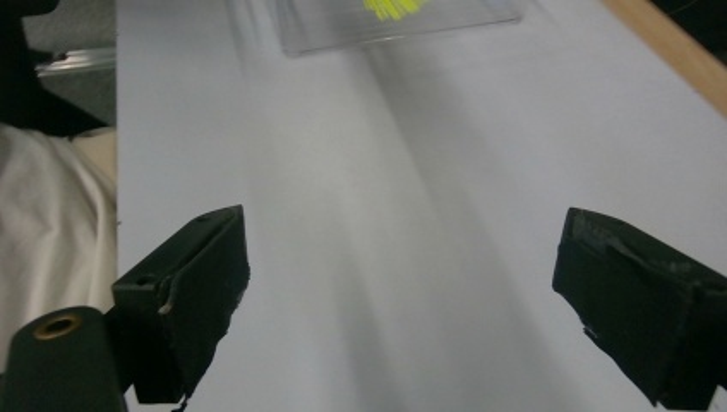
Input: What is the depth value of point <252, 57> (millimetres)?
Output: 333mm from the camera.
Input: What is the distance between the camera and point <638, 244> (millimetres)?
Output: Its depth is about 71mm.
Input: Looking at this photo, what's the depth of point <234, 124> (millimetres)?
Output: The camera is 295mm from point <234, 124>.
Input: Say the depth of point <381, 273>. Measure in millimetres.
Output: About 240mm.
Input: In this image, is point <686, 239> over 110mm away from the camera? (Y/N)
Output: Y.
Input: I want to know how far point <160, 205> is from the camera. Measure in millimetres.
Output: About 256mm from the camera.
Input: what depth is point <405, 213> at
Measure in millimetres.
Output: Point <405, 213> sits about 263mm away.
